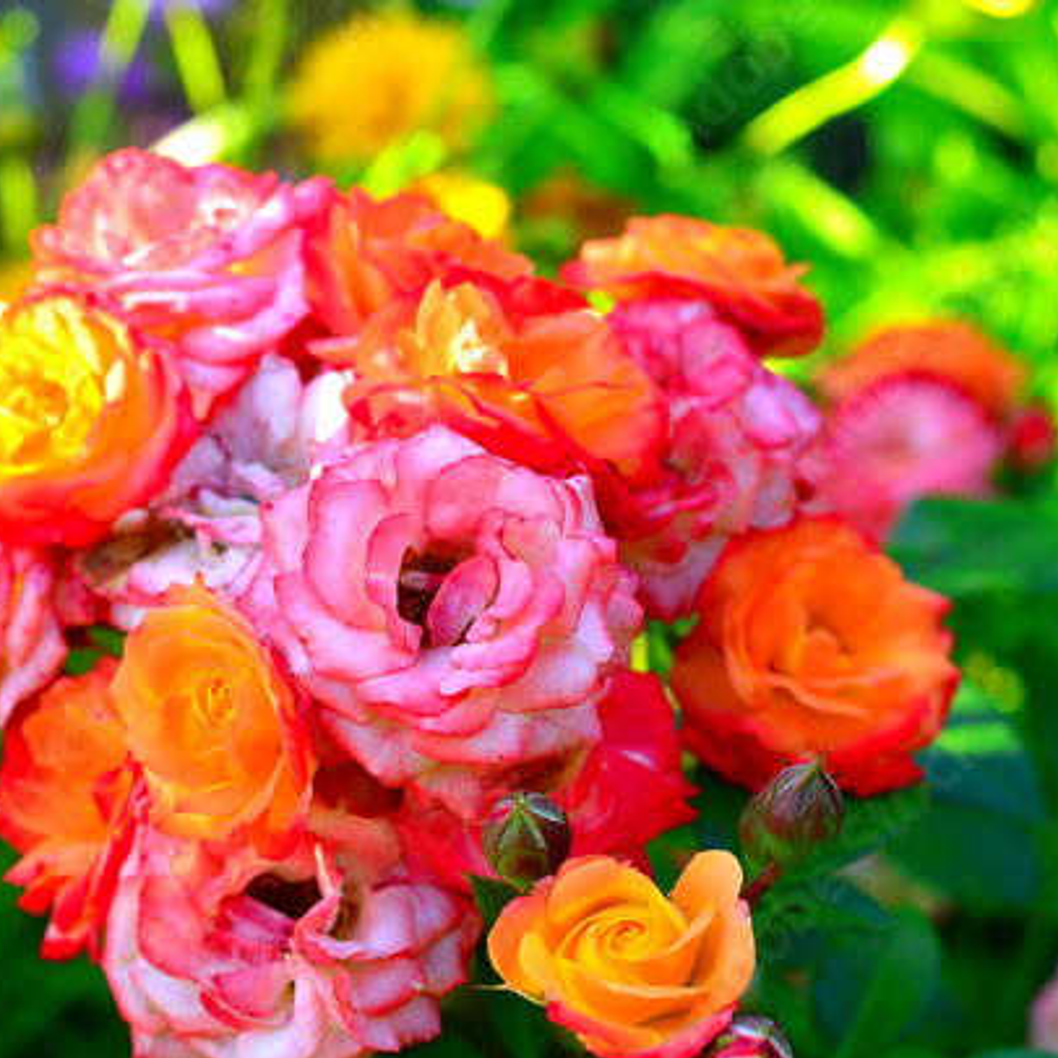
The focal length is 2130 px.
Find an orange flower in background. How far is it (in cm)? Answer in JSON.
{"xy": [512, 379], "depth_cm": 36.8}
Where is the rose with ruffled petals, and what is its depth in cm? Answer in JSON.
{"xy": [446, 613], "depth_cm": 34.5}
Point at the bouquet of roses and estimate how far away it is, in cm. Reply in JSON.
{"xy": [423, 608], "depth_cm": 35.6}
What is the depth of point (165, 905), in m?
0.352
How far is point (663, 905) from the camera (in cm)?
33.1
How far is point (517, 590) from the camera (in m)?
0.330
